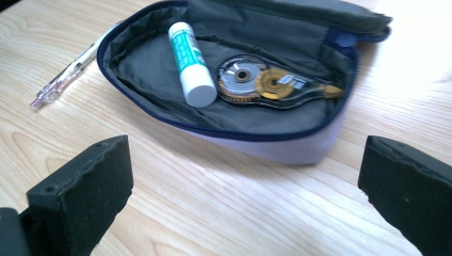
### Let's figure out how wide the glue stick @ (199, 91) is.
2.2 cm

